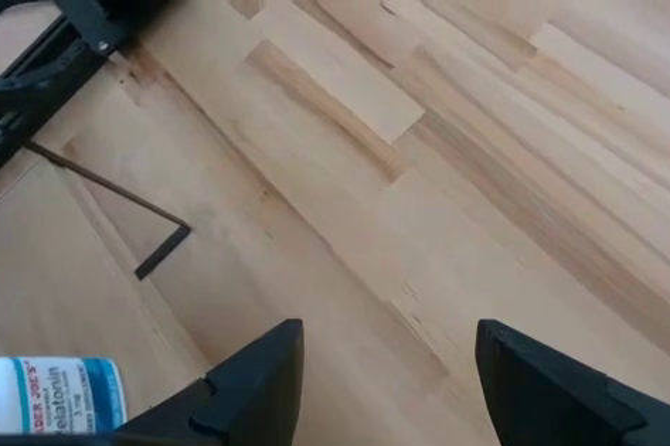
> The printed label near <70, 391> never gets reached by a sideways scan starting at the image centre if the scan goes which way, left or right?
right
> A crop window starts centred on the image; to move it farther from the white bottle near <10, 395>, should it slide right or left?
right
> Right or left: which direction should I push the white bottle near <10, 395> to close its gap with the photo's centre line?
right
